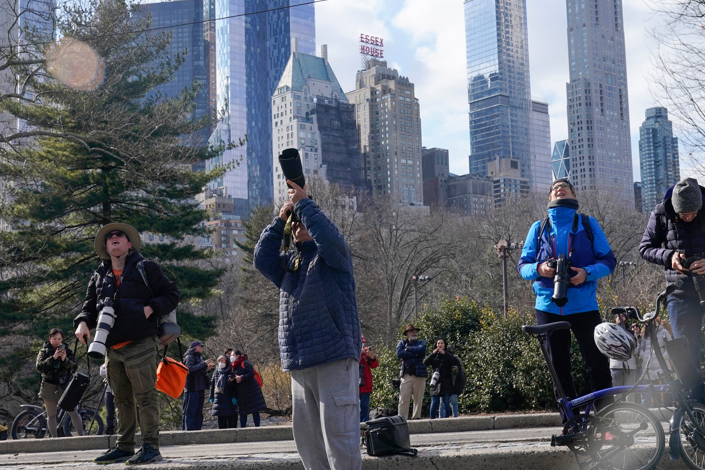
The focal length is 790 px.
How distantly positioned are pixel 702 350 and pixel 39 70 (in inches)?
747

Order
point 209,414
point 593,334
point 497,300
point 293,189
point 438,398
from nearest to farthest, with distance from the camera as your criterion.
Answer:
1. point 293,189
2. point 593,334
3. point 438,398
4. point 209,414
5. point 497,300

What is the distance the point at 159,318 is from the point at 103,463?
1.21 metres

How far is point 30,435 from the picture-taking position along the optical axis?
20419 mm

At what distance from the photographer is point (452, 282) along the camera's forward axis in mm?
53613

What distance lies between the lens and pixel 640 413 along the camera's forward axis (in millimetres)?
4688

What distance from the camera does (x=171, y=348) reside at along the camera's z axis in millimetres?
25289

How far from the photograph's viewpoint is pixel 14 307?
2613cm

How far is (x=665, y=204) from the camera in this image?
5.63m

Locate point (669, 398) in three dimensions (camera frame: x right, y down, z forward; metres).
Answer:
(1.97, 1.01, 4.85)

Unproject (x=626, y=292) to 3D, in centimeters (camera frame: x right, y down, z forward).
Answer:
(924, 193, 2639)

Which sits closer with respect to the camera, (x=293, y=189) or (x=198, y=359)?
(x=293, y=189)

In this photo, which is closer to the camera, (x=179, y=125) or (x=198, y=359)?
(x=198, y=359)

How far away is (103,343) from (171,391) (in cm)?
64

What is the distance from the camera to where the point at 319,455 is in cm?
451

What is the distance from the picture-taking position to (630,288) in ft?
93.2

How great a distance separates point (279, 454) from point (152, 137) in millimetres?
20897

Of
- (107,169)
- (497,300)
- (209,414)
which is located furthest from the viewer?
(497,300)

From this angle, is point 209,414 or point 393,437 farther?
point 209,414

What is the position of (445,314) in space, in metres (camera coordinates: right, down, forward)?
(2.14, 1.84, 18.14)

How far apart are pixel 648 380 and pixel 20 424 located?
15311 millimetres

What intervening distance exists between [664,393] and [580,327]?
842 mm

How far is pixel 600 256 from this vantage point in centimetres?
560
